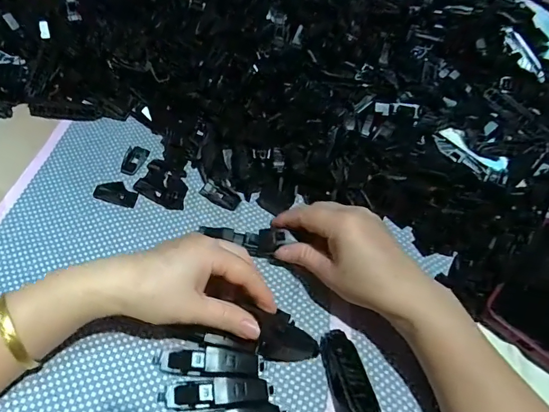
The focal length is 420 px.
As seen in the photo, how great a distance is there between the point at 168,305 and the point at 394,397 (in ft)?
0.611

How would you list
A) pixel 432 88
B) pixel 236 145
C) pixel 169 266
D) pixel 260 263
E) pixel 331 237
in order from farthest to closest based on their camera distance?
1. pixel 432 88
2. pixel 236 145
3. pixel 260 263
4. pixel 331 237
5. pixel 169 266

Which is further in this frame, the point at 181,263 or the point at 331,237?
the point at 331,237

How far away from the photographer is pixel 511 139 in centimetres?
55.4

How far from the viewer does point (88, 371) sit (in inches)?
11.22

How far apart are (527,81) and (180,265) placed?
53.0 cm

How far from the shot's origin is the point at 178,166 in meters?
0.428

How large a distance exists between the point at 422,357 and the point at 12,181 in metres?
0.390

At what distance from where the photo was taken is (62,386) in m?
0.275

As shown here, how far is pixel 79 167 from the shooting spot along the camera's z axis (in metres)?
0.408

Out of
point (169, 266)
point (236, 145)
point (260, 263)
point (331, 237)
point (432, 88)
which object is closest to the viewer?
point (169, 266)

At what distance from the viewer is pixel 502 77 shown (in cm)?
58.3

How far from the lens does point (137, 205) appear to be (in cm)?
39.1

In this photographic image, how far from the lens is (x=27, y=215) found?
1.176 feet

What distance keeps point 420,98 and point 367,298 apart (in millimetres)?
311

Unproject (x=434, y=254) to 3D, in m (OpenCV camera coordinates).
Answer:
(0.147, 0.046, 0.424)

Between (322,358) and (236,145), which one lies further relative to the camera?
(236,145)

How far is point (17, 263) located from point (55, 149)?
14.2 cm

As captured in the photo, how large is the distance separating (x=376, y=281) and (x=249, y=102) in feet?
0.787

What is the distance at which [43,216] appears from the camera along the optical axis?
36.2 cm

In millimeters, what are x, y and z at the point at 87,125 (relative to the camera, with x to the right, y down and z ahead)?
(-215, -92, 448)

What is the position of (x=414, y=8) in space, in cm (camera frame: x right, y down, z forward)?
(17.0, -24.8, 56.6)
